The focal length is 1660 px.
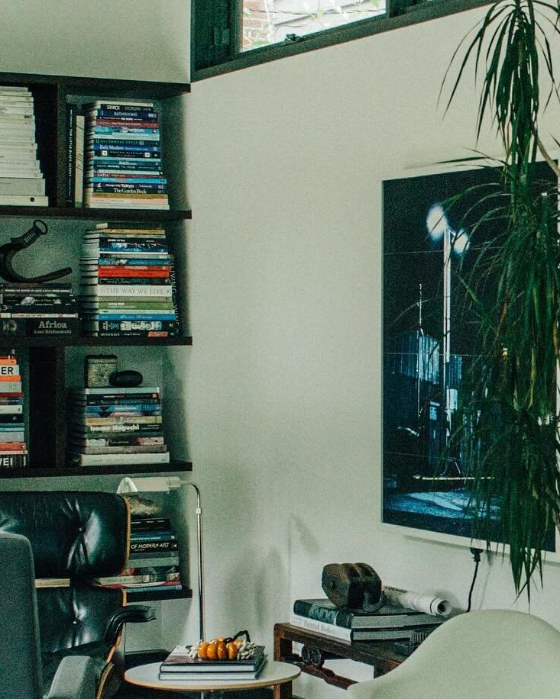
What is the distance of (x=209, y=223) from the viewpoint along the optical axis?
21.4 ft

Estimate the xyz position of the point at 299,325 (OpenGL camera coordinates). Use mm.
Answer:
(70, 86, -5929)

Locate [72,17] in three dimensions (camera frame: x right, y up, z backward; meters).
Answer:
(-0.84, 1.35, -6.69)

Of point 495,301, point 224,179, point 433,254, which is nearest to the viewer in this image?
point 495,301

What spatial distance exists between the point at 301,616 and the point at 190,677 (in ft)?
2.30

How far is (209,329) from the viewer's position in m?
6.55

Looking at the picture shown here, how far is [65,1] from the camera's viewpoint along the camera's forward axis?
6676 millimetres

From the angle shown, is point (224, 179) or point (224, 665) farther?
point (224, 179)

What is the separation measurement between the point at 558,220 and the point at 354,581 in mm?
1681

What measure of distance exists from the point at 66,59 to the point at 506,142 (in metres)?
3.11

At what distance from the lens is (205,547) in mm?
6556

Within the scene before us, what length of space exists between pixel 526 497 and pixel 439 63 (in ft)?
6.13

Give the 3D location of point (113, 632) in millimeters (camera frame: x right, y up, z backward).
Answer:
(-545, -927, -5406)

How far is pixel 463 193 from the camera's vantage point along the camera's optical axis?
4.03 meters

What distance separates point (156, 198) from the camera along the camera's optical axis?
6.58 metres

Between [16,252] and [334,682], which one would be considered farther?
[16,252]

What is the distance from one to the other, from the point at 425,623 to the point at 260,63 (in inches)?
90.4

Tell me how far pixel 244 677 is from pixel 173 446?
90.0 inches

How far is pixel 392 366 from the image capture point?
539 centimetres

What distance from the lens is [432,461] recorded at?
521cm

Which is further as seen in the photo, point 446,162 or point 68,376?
point 68,376

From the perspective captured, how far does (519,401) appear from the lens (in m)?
3.81

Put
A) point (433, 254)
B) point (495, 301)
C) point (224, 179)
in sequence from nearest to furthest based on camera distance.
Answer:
1. point (495, 301)
2. point (433, 254)
3. point (224, 179)
